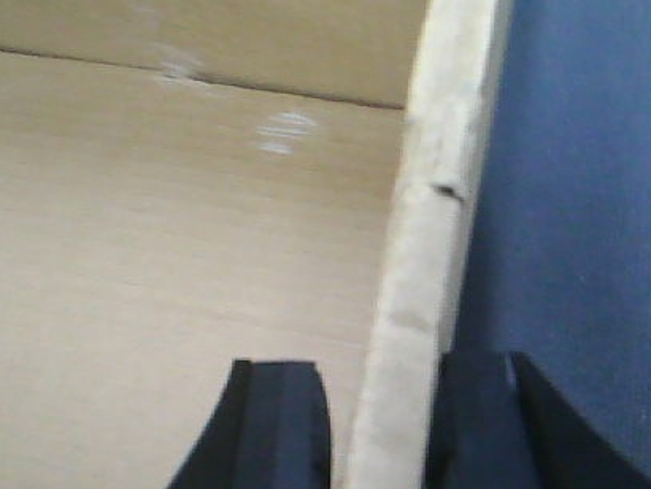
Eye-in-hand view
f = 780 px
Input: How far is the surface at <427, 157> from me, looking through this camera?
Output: 0.101 m.
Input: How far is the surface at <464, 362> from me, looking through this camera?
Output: 0.100 m.
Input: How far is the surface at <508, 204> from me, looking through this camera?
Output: 0.365 m.
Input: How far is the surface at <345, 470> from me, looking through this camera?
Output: 0.090 m.
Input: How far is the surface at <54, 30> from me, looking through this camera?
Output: 0.354 m.
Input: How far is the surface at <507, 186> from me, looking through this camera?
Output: 0.367 m.
